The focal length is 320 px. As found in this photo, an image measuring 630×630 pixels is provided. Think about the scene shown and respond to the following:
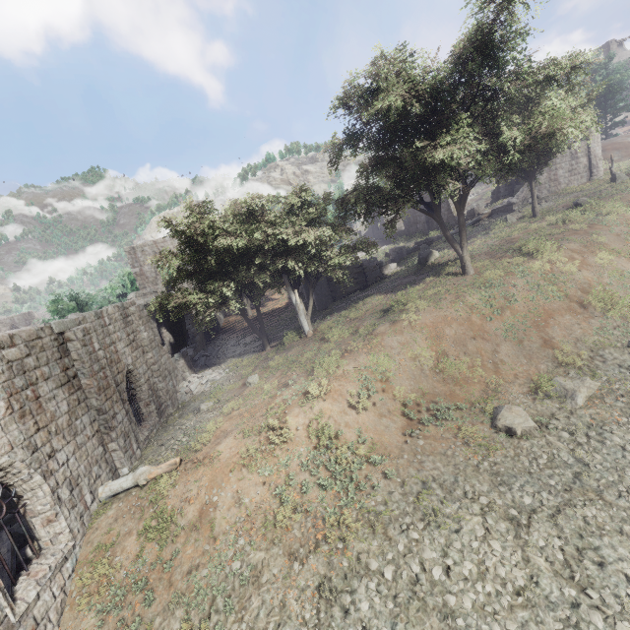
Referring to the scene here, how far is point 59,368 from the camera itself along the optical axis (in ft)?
34.0

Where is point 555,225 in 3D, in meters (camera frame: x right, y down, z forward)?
(15.54, -5.75, 20.34)

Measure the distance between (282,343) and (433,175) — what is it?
12539 mm

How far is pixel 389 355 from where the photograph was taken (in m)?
13.4

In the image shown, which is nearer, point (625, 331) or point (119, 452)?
point (119, 452)

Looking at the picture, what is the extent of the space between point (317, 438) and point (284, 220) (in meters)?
10.9

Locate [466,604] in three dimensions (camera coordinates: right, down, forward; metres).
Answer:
(3.13, 6.01, 6.53)

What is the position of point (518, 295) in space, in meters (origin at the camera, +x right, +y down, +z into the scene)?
(9.61, -0.91, 14.90)

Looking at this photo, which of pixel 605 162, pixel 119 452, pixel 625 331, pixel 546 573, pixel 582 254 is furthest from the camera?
pixel 605 162

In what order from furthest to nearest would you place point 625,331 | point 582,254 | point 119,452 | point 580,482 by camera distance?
1. point 582,254
2. point 625,331
3. point 119,452
4. point 580,482

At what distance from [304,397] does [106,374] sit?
7761 mm

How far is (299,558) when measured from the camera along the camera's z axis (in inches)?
305

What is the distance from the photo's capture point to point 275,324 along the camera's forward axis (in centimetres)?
2888

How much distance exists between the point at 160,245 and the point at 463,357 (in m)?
28.5

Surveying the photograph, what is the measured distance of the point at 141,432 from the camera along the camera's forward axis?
14398 mm

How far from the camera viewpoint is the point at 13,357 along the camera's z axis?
342 inches

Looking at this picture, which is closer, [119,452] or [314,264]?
[119,452]

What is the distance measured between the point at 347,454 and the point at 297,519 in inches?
91.8

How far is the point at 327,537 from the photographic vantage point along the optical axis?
7.85m

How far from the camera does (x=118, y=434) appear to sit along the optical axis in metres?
11.9

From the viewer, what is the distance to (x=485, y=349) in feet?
43.4

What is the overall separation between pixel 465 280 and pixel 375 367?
26.1ft

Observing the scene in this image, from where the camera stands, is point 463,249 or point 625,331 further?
point 463,249
